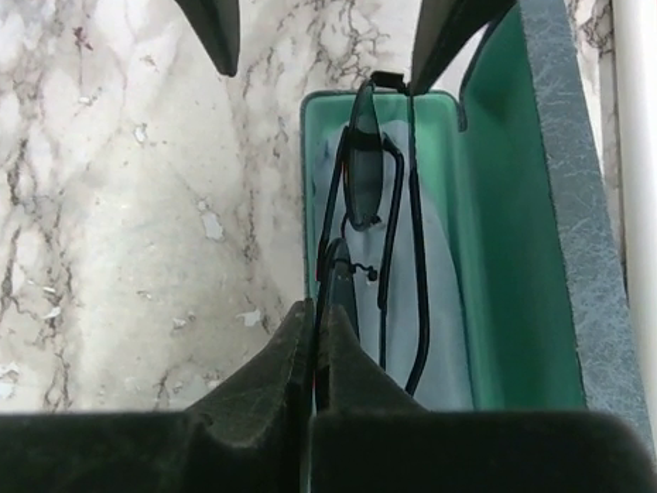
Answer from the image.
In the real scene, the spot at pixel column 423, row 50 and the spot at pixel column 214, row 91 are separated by 0.123 m, point to point.
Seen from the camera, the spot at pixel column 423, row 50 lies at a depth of 0.155 m.
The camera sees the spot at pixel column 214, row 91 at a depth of 0.249 m.
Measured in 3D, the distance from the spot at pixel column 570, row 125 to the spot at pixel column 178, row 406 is 0.165 m.
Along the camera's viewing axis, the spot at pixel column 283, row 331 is 0.116 m out.
